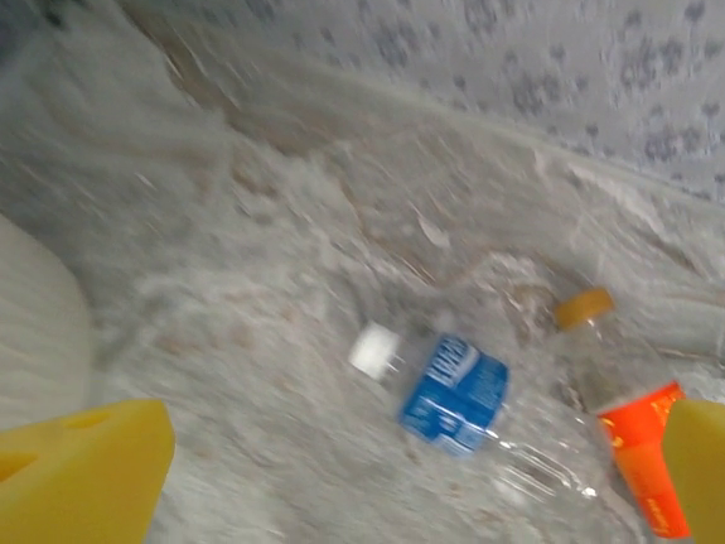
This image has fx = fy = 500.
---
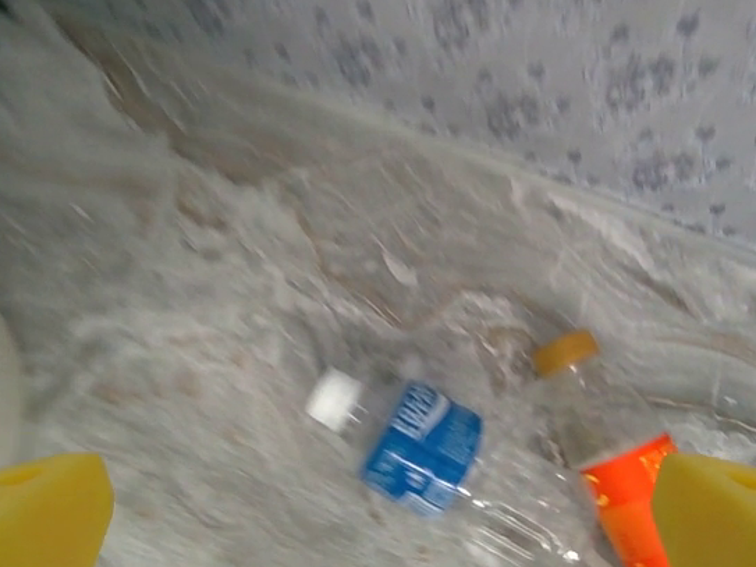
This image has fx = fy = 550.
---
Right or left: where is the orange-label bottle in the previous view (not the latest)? right
